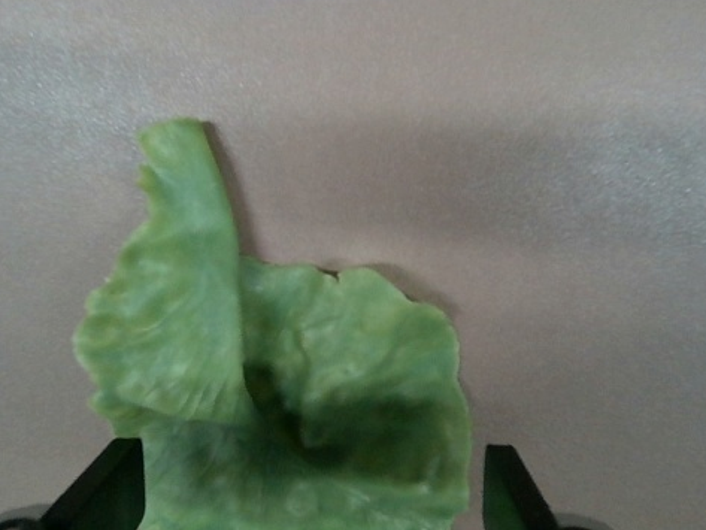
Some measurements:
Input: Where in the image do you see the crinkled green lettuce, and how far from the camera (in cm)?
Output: (294,448), 16.8 cm
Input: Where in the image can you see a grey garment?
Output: No grey garment in view.
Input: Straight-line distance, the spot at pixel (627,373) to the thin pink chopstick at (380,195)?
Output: Not in view.
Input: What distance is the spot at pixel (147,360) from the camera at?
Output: 15.1 cm.
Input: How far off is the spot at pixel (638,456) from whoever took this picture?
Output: 17.4 cm.
